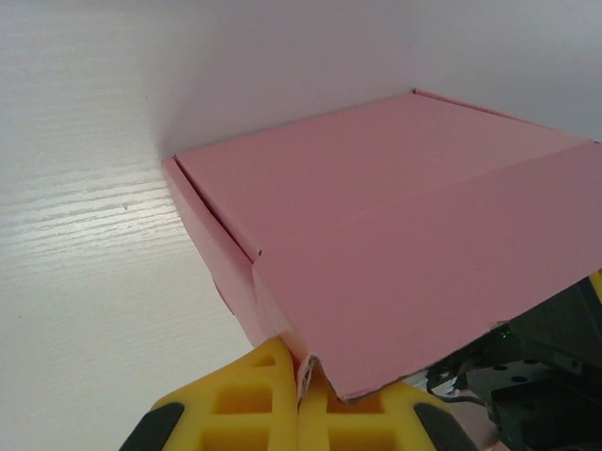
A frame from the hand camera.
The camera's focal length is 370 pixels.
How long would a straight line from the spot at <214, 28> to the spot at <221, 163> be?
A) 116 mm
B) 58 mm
B)
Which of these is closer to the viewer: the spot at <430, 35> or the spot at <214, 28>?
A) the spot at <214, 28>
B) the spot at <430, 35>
A)
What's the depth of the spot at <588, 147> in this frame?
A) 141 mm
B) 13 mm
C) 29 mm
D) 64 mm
A)
